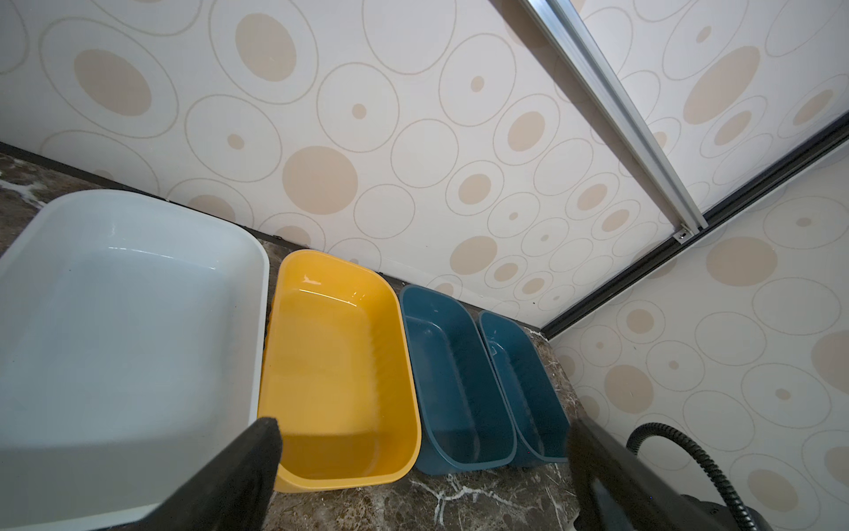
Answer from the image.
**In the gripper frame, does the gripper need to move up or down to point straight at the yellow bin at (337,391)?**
down

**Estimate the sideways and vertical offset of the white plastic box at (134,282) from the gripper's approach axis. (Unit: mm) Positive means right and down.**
[-281, 58]

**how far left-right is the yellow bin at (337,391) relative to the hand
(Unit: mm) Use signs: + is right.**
-98

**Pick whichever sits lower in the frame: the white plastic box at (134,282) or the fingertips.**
the fingertips

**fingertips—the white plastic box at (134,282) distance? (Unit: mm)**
344

